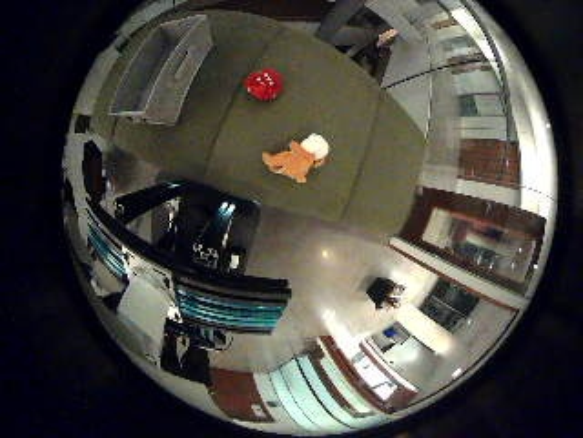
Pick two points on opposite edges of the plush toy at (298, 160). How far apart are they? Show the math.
Real span ≈ 19.0 cm
Endpoints: (273, 172), (329, 148)
Span in pixels = sqrt((329 - 273)^2 + (172 - 148)^2) = 61 px
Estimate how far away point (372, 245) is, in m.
1.371
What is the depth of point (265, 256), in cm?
95.5
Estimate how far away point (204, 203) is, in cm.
47.8
